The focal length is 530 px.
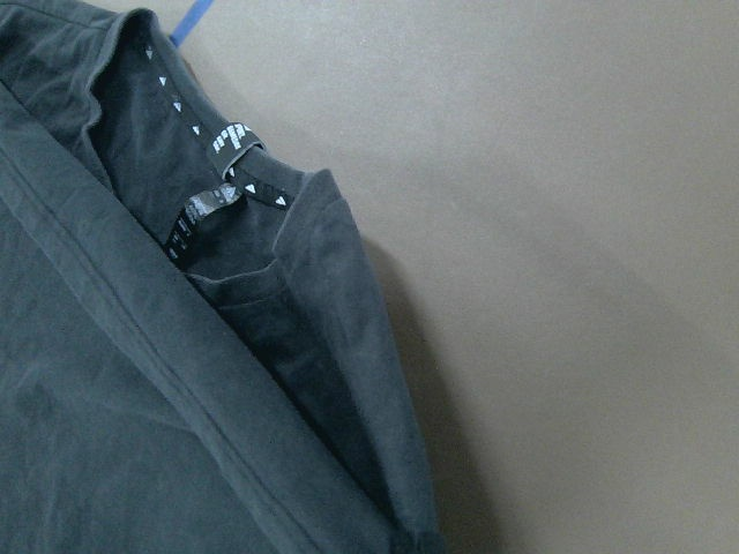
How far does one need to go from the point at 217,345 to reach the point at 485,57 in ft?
0.585

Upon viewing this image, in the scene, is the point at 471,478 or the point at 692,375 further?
the point at 471,478

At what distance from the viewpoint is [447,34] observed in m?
0.257

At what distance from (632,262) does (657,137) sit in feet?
0.176

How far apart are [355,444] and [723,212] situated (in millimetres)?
174

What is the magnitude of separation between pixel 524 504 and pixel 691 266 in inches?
4.68

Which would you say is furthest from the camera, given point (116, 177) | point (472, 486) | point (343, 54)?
point (116, 177)

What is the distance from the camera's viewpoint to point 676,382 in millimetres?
211

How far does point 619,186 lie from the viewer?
22.6 centimetres

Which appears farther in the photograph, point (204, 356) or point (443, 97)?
point (443, 97)

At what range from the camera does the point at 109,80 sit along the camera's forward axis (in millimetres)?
305

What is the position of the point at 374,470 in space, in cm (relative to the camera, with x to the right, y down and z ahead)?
(0.1, 7.6, 20.7)

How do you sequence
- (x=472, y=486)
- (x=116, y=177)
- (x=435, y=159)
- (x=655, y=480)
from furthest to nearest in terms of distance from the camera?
(x=116, y=177), (x=435, y=159), (x=472, y=486), (x=655, y=480)

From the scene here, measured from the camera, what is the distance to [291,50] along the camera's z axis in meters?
0.282

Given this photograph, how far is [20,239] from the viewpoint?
0.303 m

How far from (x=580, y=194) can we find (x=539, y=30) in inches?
3.11

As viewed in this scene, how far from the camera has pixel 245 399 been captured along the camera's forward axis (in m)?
0.210

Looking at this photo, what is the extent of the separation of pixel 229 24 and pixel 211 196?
0.105 metres

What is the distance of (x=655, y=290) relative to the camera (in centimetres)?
21.7

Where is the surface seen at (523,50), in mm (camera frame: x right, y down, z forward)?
(70, -103, 244)

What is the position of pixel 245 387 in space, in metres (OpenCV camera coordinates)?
(-0.050, 0.045, 0.213)

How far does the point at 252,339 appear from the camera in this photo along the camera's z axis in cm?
24.7

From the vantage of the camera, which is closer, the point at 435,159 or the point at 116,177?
the point at 435,159
